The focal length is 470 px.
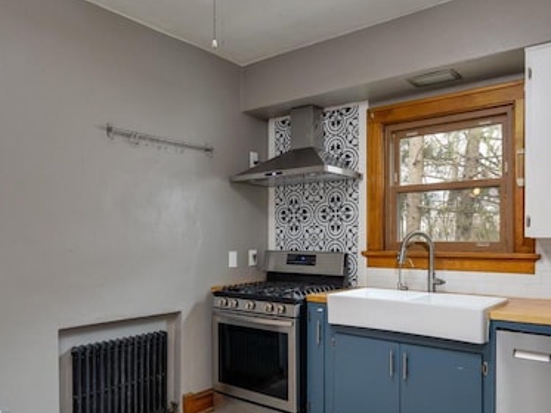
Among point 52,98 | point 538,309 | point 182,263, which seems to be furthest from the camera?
point 182,263

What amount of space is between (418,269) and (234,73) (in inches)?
81.3

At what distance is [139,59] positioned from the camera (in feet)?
10.3

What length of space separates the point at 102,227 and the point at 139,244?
264mm

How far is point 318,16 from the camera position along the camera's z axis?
299cm

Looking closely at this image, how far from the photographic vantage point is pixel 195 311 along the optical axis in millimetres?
3361

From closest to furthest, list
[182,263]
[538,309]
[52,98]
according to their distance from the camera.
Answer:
[538,309], [52,98], [182,263]

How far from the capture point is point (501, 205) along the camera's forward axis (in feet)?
9.33

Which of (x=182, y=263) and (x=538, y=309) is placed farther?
(x=182, y=263)

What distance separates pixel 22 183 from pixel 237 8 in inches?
61.5

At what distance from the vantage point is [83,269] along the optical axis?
9.12 feet

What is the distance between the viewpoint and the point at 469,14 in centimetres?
267

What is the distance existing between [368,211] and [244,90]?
54.8 inches

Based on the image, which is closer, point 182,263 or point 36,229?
point 36,229

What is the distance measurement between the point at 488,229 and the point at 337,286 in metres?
1.11

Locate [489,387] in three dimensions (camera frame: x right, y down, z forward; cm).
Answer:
(105, 89, 219)

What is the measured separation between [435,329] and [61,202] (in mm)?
2144

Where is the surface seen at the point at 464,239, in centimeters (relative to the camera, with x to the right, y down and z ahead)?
(125, 22, 300)

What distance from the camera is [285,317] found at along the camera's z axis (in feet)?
9.68

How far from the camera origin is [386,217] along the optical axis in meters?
3.37

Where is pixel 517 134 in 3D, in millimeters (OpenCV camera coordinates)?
(1449, -425, 2743)

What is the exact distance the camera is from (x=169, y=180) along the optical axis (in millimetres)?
3250

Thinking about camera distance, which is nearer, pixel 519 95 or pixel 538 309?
pixel 538 309
